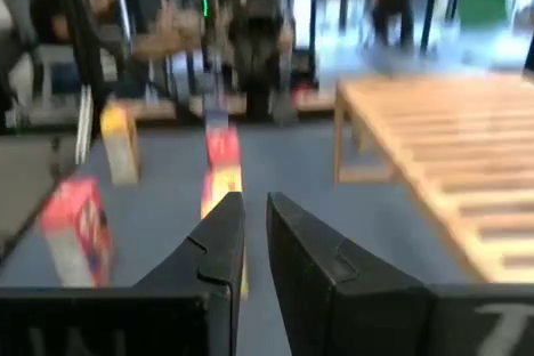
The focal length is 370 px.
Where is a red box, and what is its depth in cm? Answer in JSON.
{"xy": [74, 225], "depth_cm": 37.9}
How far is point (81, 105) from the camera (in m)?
0.78
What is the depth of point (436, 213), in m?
0.28
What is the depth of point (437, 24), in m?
4.05
